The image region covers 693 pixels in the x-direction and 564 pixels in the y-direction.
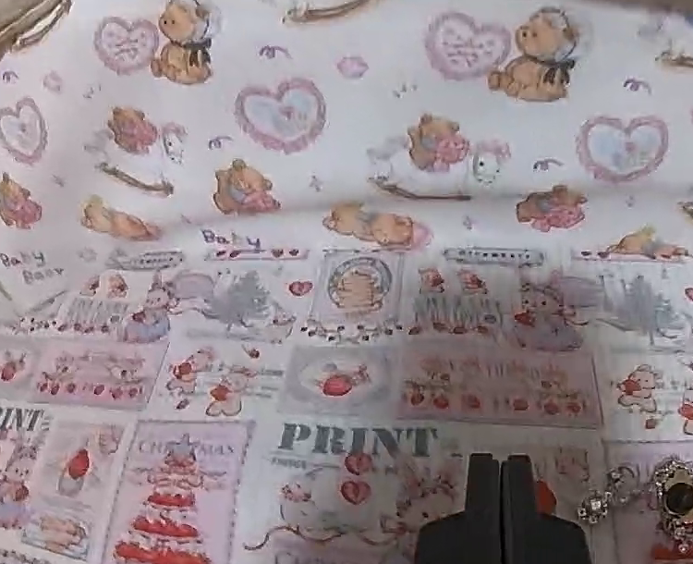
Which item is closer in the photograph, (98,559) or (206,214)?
(98,559)

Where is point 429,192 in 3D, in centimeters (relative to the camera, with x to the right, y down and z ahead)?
(3.3, -3.7, 23.0)

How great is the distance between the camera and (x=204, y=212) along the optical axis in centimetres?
25.7

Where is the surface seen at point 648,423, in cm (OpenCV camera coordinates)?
(10.5, 5.0, 17.6)

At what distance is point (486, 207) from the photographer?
0.24 m

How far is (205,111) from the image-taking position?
0.22 m

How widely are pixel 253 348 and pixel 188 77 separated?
4.36 inches

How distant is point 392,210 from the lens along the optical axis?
245 millimetres

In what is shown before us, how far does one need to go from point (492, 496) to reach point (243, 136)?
0.17 metres

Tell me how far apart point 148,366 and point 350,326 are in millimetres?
90

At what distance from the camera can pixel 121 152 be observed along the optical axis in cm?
24.0

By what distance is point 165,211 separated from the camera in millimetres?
261

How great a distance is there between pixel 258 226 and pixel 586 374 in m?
0.16

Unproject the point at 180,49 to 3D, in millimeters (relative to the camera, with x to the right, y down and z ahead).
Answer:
(-68, -89, 202)

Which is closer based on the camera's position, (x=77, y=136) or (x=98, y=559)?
(x=98, y=559)

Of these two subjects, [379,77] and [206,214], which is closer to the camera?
[379,77]

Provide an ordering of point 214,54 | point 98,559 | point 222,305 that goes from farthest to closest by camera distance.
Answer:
point 222,305
point 214,54
point 98,559

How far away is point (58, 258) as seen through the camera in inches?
11.47

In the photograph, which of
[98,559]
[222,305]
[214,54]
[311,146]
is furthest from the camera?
[222,305]

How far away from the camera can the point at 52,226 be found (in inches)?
10.78

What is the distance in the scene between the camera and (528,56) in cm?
18.1

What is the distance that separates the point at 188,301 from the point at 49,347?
7.9 cm

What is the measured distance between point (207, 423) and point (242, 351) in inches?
1.38
